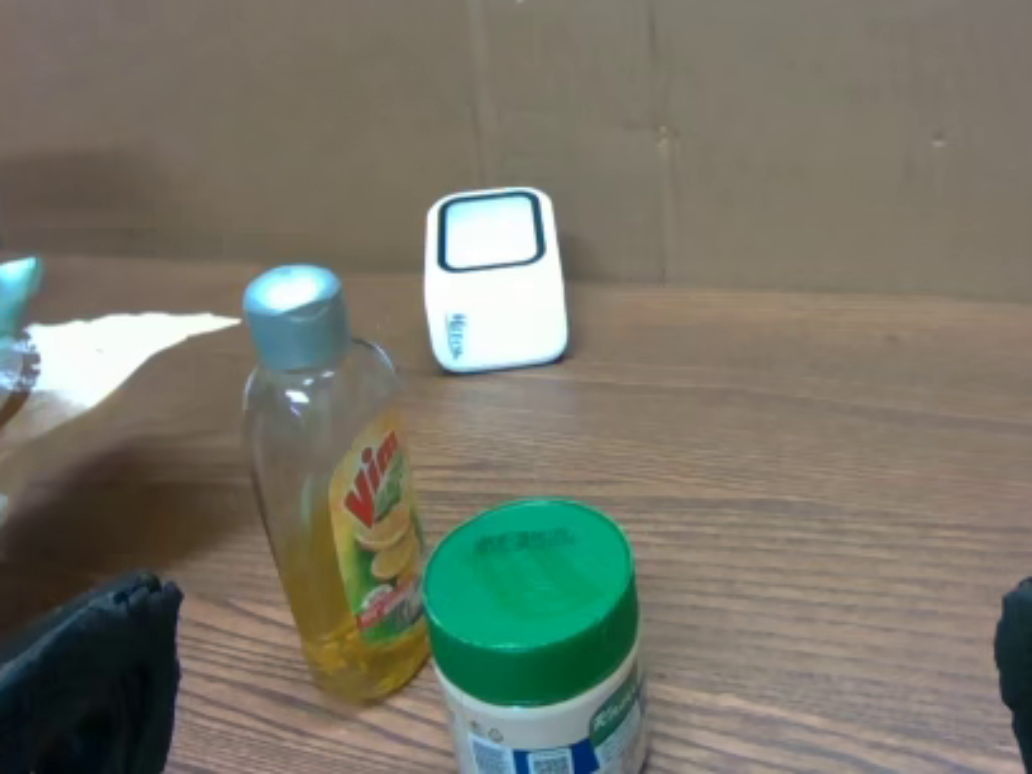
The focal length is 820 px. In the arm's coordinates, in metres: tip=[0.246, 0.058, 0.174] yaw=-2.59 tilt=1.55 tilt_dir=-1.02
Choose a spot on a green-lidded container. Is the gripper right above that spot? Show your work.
Green-lidded container: at (532, 570)
Going straight down, the gripper lands: below the picture
Gap right in the picture ≈ -0.031 m
Gap up in the picture ≈ 0.121 m
Picture right, in the arm's axes = (cos(yaw), sin(yaw)) = (cos(-2.59), sin(-2.59)) = (-0.852, -0.524)
Picture up, in the arm's axes = (-sin(yaw), cos(yaw)) = (0.524, -0.852)
Move = gap right * picture right + gap up * picture up = -0.031 * (-0.852, -0.524) + 0.121 * (0.524, -0.852) = (0.090, -0.087) m
New position = tip + move = (0.246, 0.058) + (0.090, -0.087) = (0.336, -0.029) m
Distance to move = sqrt(0.090^2 + (-0.087)^2) = 0.125 m
Lined up (within 0.02 m)? 0.125 >= 0.02, so no
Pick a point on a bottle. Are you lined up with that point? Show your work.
Bottle: at (325, 441)
Going straight down, the gripper lands: below the picture
Gap right in the picture ≈ -0.100 m
Gap up in the picture ≈ 0.154 m
Picture right, in the arm's axes = (cos(yaw), sin(yaw)) = (cos(-2.59), sin(-2.59)) = (-0.852, -0.524)
Picture up, in the arm's axes = (-sin(yaw), cos(yaw)) = (0.524, -0.852)
Move = gap right * picture right + gap up * picture up = -0.100 * (-0.852, -0.524) + 0.154 * (0.524, -0.852) = (0.166, -0.079) m
New position = tip + move = (0.246, 0.058) + (0.166, -0.079) = (0.412, -0.021) m
Distance to move = sqrt(0.166^2 + (-0.079)^2) = 0.184 m
Lined up (within 0.02 m)? 0.184 >= 0.02, so no
